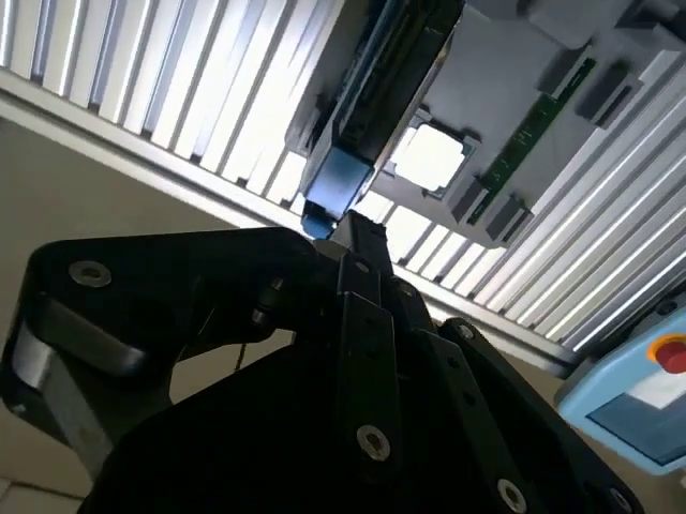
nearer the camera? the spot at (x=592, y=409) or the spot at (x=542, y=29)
spot at (x=542, y=29)
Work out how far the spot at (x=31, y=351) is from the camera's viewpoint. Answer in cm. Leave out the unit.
7.1
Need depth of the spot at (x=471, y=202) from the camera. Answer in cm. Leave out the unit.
32.4
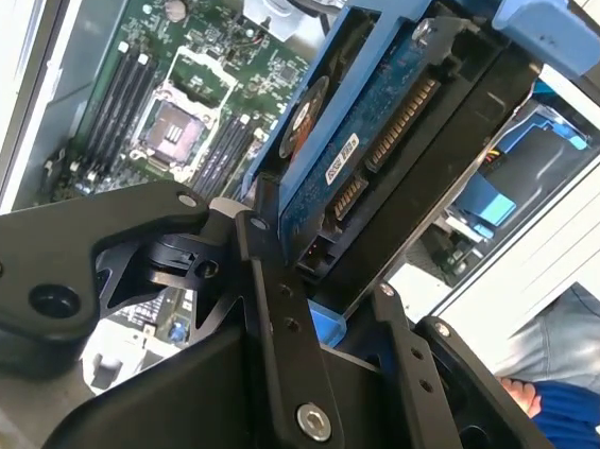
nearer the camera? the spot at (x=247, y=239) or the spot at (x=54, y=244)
spot at (x=54, y=244)
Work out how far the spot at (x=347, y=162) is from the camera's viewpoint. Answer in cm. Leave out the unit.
11.2
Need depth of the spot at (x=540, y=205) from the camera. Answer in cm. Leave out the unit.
38.3
